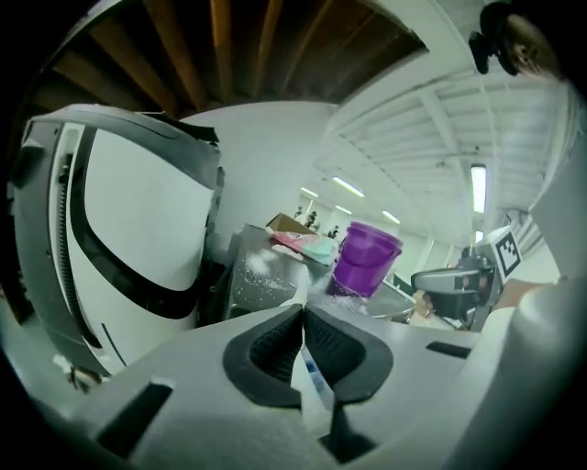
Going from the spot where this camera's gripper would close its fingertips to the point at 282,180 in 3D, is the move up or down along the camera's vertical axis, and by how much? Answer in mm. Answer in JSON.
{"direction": "up", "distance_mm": 669}

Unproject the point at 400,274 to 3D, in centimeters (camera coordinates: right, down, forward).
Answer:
(411.3, 157.5, 478.1)

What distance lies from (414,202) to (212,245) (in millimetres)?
4606

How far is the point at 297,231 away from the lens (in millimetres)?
1258

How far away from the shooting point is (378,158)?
229.0 centimetres

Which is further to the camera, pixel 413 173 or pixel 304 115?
pixel 413 173

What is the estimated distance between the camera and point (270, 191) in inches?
57.73

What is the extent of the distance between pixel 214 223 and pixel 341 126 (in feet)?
6.662

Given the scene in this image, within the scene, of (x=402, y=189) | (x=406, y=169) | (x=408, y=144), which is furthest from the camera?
(x=402, y=189)

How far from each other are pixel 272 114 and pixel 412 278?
175.9 cm

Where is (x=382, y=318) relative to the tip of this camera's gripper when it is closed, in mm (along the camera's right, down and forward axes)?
(171, 123, 133)

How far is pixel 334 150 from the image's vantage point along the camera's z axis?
8.868 feet

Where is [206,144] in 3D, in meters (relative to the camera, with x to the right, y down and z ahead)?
(-0.277, -0.274, 0.330)

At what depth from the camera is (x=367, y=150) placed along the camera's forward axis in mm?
2218

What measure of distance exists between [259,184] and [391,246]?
1.396m

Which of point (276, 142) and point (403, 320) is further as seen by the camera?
point (276, 142)

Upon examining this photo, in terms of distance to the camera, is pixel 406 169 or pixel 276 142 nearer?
pixel 276 142

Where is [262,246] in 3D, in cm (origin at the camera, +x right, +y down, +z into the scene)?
(-10.5, 3.3, 39.8)

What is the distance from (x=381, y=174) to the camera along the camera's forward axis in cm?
279.1

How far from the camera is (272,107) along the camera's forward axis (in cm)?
116.6

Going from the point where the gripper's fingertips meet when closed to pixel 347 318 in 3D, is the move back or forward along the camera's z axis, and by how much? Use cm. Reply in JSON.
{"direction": "back", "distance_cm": 3.4}

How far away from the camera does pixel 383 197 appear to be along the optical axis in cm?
390.5

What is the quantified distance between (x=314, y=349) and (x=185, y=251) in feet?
1.223

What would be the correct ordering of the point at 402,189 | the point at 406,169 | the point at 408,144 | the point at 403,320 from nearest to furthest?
the point at 403,320 → the point at 408,144 → the point at 406,169 → the point at 402,189

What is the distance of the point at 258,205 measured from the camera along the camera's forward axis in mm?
1463

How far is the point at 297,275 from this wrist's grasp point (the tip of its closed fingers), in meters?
0.197

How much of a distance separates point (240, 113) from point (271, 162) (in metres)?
0.622
